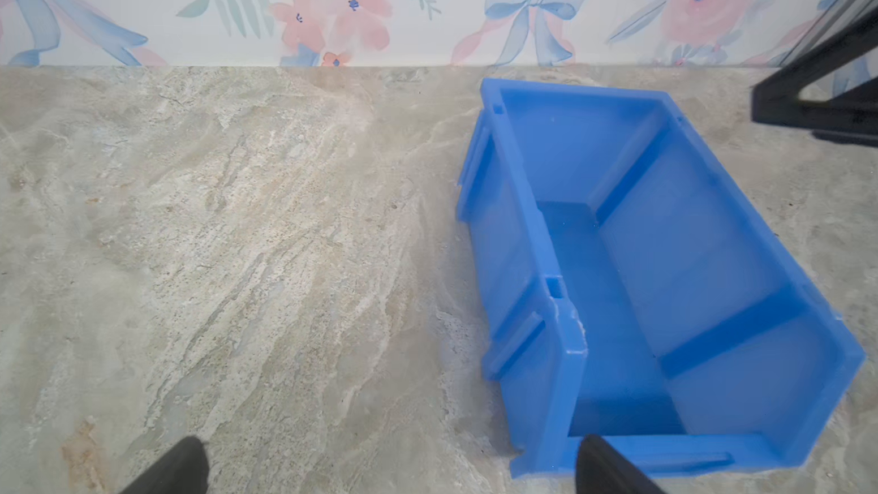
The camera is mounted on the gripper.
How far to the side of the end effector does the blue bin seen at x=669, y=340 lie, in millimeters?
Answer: 205 right
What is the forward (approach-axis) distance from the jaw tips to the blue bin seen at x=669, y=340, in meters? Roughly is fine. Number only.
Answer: 0.15
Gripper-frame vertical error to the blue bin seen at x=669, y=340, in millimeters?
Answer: 99 down
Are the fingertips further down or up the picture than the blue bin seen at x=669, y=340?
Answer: down
